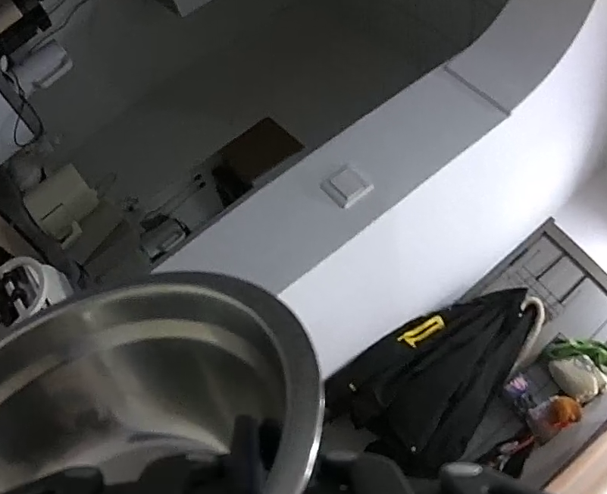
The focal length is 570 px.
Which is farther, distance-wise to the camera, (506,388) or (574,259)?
(574,259)

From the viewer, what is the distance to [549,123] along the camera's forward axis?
150.2 cm

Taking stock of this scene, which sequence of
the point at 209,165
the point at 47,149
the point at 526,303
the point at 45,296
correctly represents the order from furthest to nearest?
1. the point at 209,165
2. the point at 47,149
3. the point at 526,303
4. the point at 45,296

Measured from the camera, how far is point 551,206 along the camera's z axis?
203.1 centimetres

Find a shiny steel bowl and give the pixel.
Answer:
(118, 391)

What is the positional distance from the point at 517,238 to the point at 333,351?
2.960ft

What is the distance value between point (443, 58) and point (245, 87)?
1.000m

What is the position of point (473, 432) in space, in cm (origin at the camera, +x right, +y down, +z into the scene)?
(55.0, 57.8, 166.6)

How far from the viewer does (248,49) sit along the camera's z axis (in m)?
2.858

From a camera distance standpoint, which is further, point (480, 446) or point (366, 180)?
point (480, 446)

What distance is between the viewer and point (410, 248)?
4.818 feet

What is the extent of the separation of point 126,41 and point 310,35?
3.119 ft

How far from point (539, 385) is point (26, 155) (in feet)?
7.229

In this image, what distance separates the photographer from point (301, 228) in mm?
1286

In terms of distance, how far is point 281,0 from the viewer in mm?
2827

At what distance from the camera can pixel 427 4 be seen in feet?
6.945

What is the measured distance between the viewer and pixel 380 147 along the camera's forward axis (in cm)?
134.8

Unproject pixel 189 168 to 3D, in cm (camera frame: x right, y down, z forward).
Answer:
(-53.2, -37.5, 258.6)
